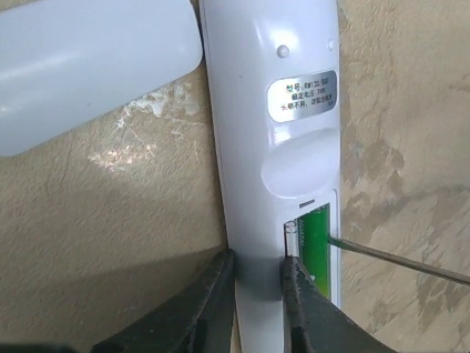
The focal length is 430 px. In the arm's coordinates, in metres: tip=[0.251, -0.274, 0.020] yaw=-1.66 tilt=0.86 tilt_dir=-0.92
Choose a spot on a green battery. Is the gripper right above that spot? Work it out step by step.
Green battery: pixel (317, 245)
Where the gripper would land: (258, 264)
Offset right in the picture ~ 0.020 m
Offset up in the picture ~ 0.005 m
Picture right, in the arm's axes = (cos(yaw), sin(yaw)) = (cos(-1.66), sin(-1.66)) = (-0.089, -0.996)
Picture up, in the arm's axes = (-sin(yaw), cos(yaw)) = (0.996, -0.089)
Move = offset right * picture right + offset up * picture up = 0.020 * (-0.089, -0.996) + 0.005 * (0.996, -0.089) = (0.003, -0.020) m
Goal = tip + move = (0.251, -0.274) + (0.003, -0.020) = (0.254, -0.294) m
Length of the move = sqrt(0.003**2 + (-0.020)**2) = 0.02022 m
Lined up (within 0.02 m)? 0.02022 >= 0.02, so no
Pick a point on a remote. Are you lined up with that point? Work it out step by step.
Remote: pixel (269, 123)
Where the gripper would land: (258, 264)
Offset right in the picture ~ -0.004 m
Offset up in the picture ~ 0.050 m
Picture right, in the arm's axes = (cos(yaw), sin(yaw)) = (cos(-1.66), sin(-1.66)) = (-0.089, -0.996)
Picture up, in the arm's axes = (-sin(yaw), cos(yaw)) = (0.996, -0.089)
Move = offset right * picture right + offset up * picture up = -0.004 * (-0.089, -0.996) + 0.050 * (0.996, -0.089) = (0.050, 0.000) m
Goal = tip + move = (0.251, -0.274) + (0.050, 0.000) = (0.301, -0.274) m
Length of the move = sqrt(0.050**2 + 0.000**2) = 0.050 m
Lined up (within 0.02 m)? 0.050 >= 0.02, so no
